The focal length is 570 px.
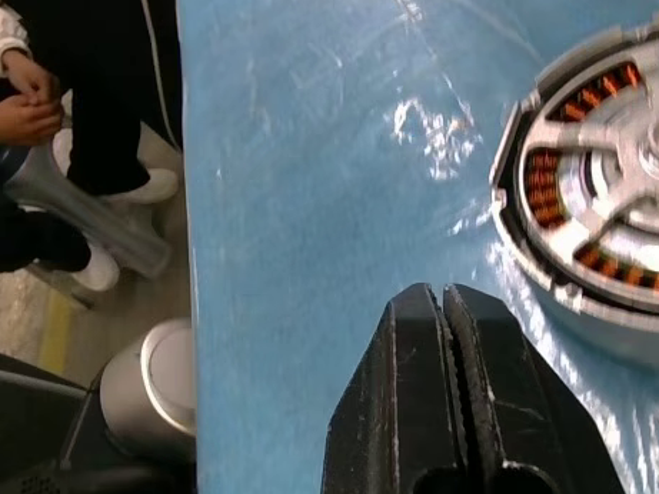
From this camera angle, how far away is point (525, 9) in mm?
229

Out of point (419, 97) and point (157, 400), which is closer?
point (419, 97)

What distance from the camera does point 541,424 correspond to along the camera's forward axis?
0.063m

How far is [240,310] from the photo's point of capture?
0.703ft

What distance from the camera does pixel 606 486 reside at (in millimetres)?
58

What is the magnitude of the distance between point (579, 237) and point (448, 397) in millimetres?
79

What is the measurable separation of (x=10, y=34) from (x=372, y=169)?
1094 mm

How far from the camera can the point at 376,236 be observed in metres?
0.202

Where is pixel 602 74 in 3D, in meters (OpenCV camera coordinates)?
(0.074, -0.047, 0.148)

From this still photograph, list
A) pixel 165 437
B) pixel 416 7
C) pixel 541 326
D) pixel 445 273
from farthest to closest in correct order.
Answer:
pixel 165 437 > pixel 416 7 > pixel 445 273 > pixel 541 326

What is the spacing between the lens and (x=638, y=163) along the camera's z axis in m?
0.133

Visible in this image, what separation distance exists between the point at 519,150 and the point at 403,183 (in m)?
0.064

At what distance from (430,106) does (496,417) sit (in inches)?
7.08

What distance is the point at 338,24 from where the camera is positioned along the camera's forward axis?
0.287 m

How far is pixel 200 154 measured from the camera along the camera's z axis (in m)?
0.281

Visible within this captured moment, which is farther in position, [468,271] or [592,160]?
[468,271]

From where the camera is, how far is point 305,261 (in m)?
0.211

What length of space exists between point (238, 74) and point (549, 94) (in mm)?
191

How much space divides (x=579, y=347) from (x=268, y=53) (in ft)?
0.738

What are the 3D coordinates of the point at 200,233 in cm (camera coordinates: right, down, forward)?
(-5.5, -0.6, 24.9)

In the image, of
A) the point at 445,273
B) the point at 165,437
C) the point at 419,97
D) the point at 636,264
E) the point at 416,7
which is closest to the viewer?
the point at 636,264

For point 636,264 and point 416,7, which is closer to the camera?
point 636,264

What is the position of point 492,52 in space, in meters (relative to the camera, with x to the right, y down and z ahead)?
(0.066, -0.079, 0.225)
